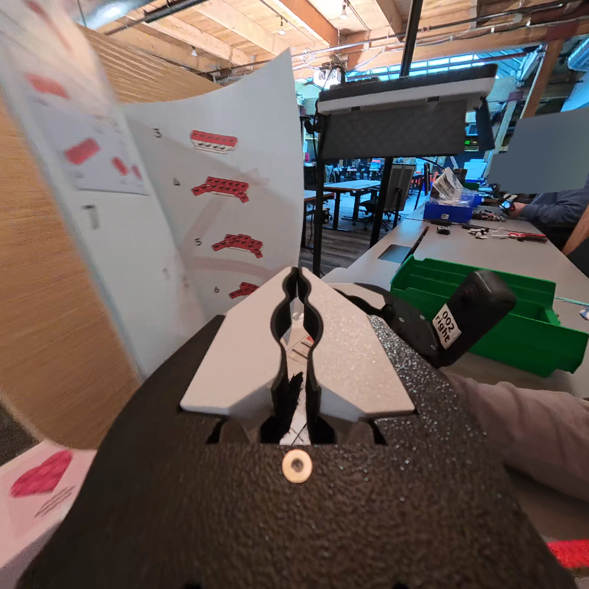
| distance camera to point column 577, row 574 | 21.2 cm |
| lens-to-point column 18, row 431 distance | 111.7 cm |
| farther object (point column 294, row 171 | point column 326, row 469) | Point column 294, row 171 |
| 3D dist point column 302, row 272 to point column 210, row 339 | 5.8 cm |
| point column 302, row 272 depth value | 12.4 cm |
| 3D distance between point column 326, row 469 and point column 294, row 171 | 17.0 cm |
